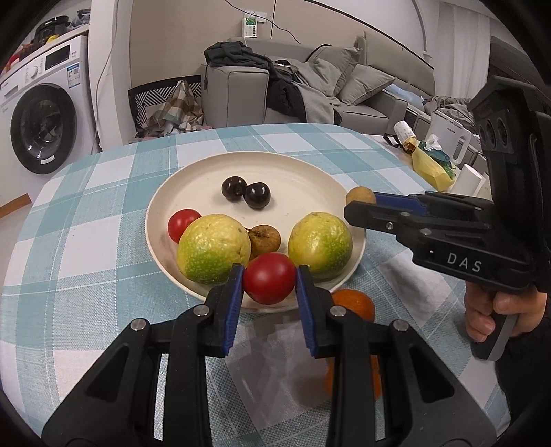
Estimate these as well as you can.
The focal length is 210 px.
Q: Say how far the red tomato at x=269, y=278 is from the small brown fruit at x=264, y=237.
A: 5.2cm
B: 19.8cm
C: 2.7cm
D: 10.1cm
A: A
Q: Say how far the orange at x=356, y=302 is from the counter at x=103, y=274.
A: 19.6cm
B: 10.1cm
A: A
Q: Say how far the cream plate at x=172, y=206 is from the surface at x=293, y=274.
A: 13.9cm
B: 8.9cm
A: A
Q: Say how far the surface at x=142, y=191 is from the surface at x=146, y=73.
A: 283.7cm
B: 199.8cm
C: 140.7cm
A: C
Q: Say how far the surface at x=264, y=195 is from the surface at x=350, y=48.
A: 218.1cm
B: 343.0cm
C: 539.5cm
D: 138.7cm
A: D
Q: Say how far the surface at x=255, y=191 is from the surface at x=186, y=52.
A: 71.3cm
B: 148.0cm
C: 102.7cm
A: B
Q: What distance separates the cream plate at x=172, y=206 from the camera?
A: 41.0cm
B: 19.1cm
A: B
